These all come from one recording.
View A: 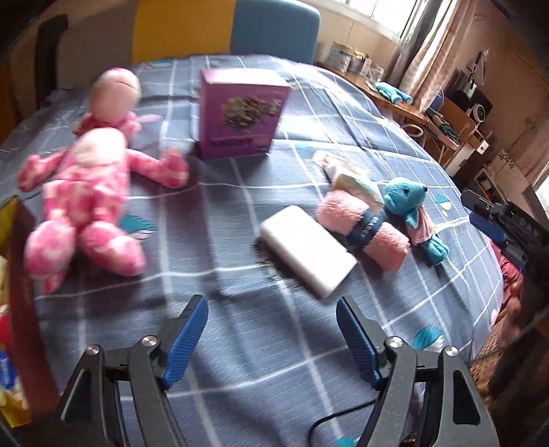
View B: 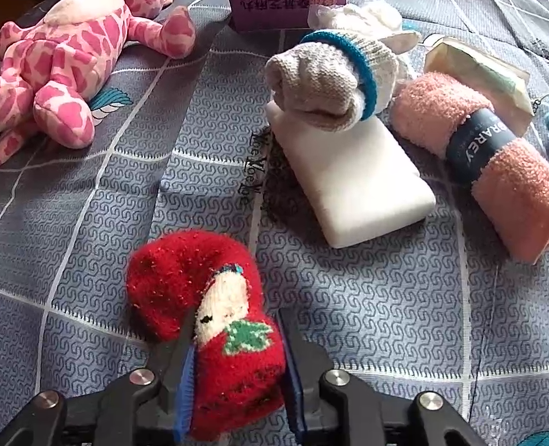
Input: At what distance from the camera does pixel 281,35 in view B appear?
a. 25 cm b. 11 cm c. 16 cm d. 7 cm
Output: a
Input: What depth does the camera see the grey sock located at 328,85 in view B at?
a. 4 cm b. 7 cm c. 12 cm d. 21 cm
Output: c
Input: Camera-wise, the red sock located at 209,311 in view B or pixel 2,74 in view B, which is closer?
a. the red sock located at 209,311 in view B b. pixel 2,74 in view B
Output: a
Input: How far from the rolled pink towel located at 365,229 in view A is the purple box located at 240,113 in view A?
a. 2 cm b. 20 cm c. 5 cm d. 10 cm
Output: b
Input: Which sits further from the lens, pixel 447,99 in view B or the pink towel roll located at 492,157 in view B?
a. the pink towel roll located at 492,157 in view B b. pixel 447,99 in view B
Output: b
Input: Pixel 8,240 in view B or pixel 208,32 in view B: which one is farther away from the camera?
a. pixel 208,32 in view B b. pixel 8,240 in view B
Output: a
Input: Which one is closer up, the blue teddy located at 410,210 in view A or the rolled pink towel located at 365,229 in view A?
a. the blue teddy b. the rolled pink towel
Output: b
